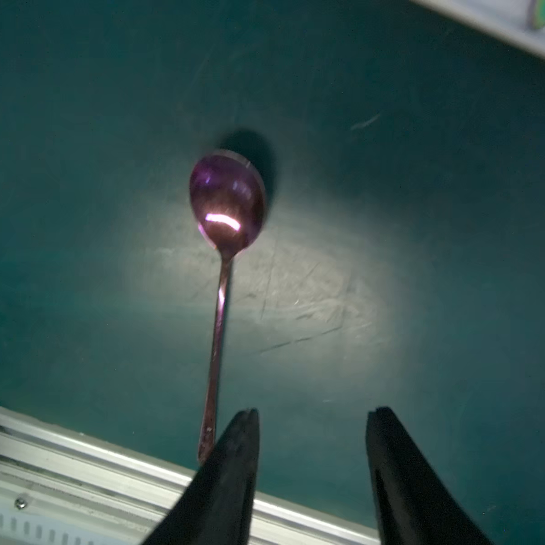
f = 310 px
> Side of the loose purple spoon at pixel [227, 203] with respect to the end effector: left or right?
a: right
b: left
b
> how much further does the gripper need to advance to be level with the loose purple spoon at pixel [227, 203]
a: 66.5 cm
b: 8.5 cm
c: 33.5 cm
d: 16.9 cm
b
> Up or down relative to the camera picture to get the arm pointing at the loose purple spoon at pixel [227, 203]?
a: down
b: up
b
